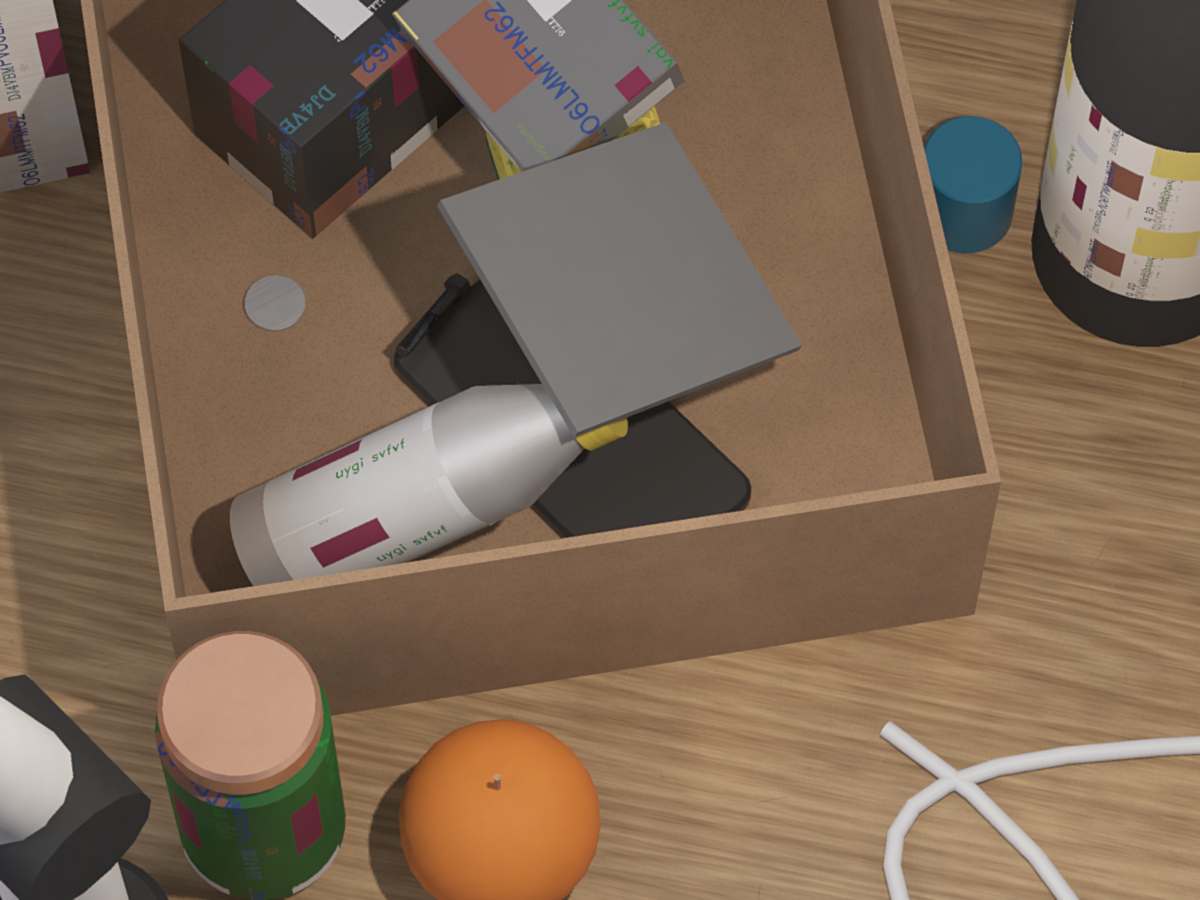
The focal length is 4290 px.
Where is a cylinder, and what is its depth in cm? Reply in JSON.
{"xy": [974, 181], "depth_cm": 166.8}
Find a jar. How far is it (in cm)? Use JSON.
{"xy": [250, 765], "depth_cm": 148.0}
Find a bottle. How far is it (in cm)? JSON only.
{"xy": [409, 485], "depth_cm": 157.2}
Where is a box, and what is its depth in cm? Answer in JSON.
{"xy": [543, 69], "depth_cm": 161.7}
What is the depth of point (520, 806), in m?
1.532
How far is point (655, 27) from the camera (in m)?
1.745
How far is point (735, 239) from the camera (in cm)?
160.6
